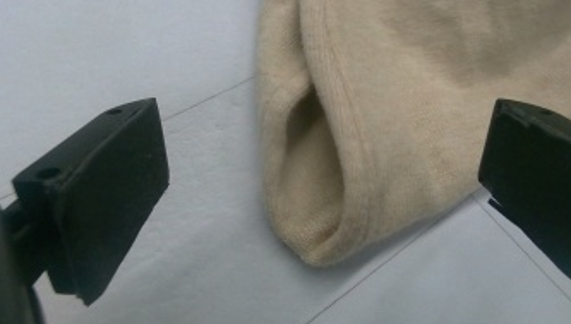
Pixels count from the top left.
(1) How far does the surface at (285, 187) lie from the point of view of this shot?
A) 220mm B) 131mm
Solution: B
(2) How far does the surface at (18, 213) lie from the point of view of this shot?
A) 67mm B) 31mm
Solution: A
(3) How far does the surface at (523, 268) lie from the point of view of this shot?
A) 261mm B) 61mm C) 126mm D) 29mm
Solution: C
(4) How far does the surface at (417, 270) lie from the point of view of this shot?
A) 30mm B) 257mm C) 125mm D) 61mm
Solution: C
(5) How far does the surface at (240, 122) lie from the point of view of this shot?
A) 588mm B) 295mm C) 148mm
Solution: C
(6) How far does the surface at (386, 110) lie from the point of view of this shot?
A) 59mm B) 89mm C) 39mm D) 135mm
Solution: D
